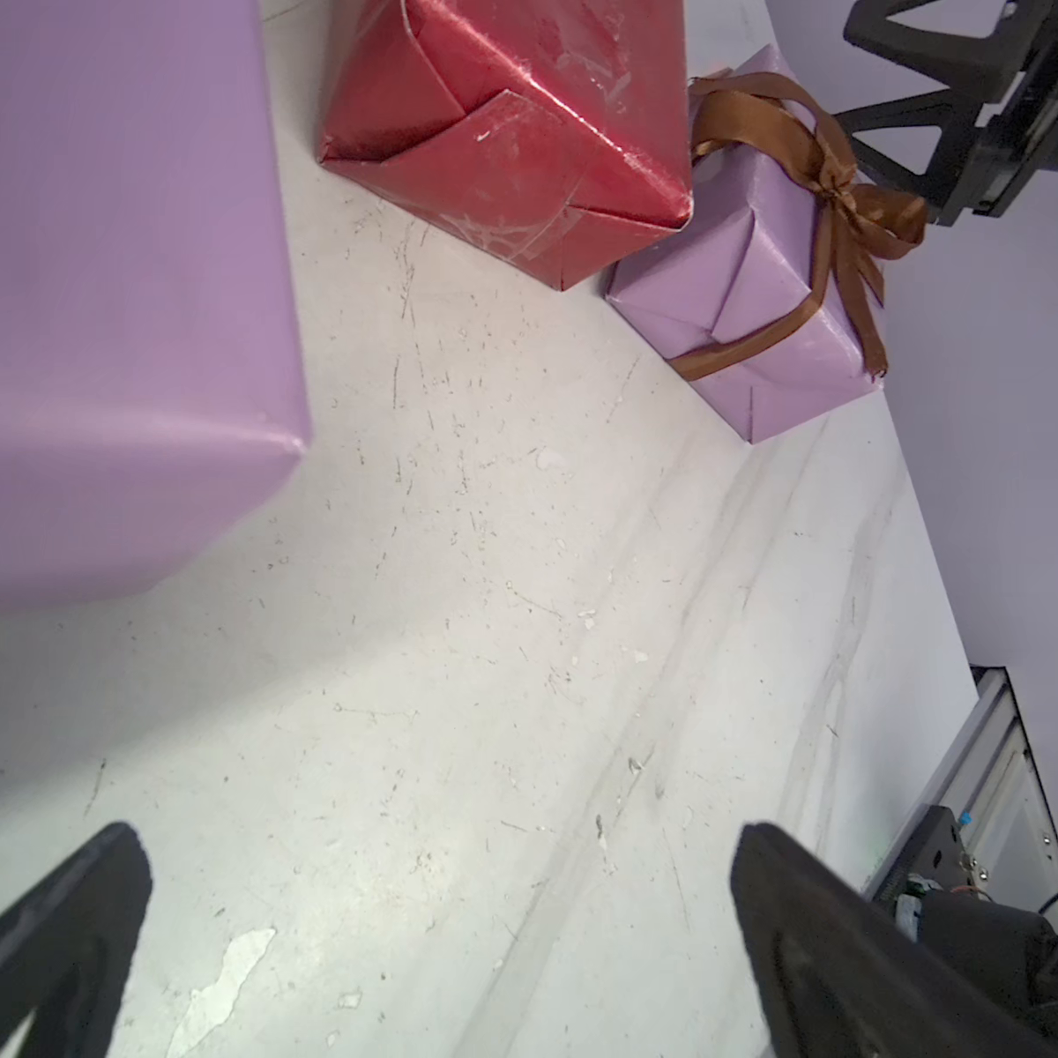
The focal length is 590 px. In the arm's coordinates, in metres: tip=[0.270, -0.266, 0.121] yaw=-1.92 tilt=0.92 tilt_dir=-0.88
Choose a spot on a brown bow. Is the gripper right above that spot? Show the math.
Brown bow: pixel (871, 222)
Spot straight below the gripper: (258, 787)
Offset right in the picture ≈ 0.284 m
Offset up in the picture ≈ 0.260 m
Picture right, in the arm's axes = (cos(yaw), sin(yaw)) = (cos(-1.92), sin(-1.92)) = (-0.342, -0.940)
Picture up, in the arm's axes = (-sin(yaw), cos(yaw)) = (0.940, -0.342)
Move = offset right × picture right + offset up × picture up = 0.284 × (-0.342, -0.940) + 0.260 × (0.940, -0.342) = (0.147, -0.356) m
Target = tip + move = (0.270, -0.266) + (0.147, -0.356) = (0.417, -0.622) m
Distance to move = √(0.147² + (-0.356)²) = 0.385 m
Lined up (within 0.02 m)? 0.385 ≥ 0.02, so no
